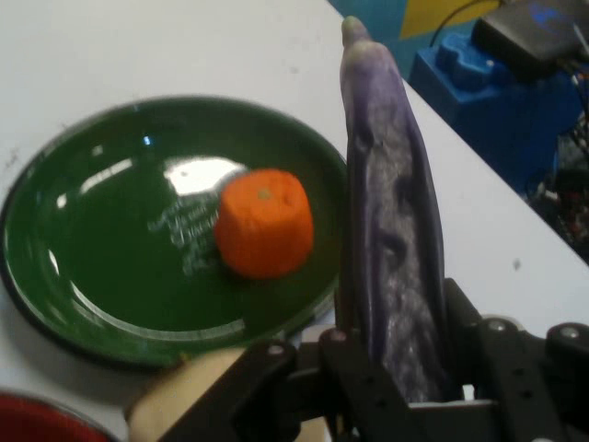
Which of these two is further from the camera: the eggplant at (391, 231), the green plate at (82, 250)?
green plate
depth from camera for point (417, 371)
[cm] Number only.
15.6
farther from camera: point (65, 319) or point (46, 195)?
point (46, 195)
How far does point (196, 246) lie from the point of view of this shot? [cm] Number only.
36.8
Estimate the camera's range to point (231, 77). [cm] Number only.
49.1
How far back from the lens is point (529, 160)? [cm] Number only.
109.7
